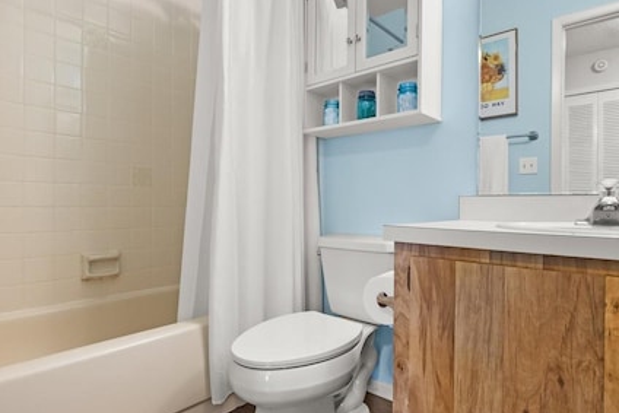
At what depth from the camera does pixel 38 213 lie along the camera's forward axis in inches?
66.5

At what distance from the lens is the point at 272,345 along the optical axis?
1.19m

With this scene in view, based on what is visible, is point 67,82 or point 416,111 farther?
point 67,82

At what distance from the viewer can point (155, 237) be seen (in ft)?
6.80

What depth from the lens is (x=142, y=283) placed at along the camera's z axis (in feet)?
6.56

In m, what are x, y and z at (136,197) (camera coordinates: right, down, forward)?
(-0.87, -0.04, 2.01)

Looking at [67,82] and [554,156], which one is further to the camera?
[67,82]

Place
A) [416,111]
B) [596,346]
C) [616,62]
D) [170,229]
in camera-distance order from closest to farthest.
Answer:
[596,346] → [616,62] → [416,111] → [170,229]

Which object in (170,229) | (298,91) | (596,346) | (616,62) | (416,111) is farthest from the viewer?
(170,229)

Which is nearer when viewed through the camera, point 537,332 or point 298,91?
point 537,332

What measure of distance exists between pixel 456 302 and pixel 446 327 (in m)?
0.06

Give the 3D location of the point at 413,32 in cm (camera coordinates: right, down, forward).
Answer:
(39, -63, 146)

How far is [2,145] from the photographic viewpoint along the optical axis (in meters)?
1.61

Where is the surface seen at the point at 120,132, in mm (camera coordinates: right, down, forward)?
(-913, -352, 1959)

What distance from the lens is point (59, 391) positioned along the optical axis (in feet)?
3.52

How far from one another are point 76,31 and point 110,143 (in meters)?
0.49

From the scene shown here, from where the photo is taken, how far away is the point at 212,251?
4.77 feet

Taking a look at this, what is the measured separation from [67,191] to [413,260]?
5.24 ft

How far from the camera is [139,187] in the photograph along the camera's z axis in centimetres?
202

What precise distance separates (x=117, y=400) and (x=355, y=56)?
1.53 m

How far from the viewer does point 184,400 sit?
1.38 metres

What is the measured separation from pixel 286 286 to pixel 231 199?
0.46 meters

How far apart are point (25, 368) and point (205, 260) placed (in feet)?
2.22
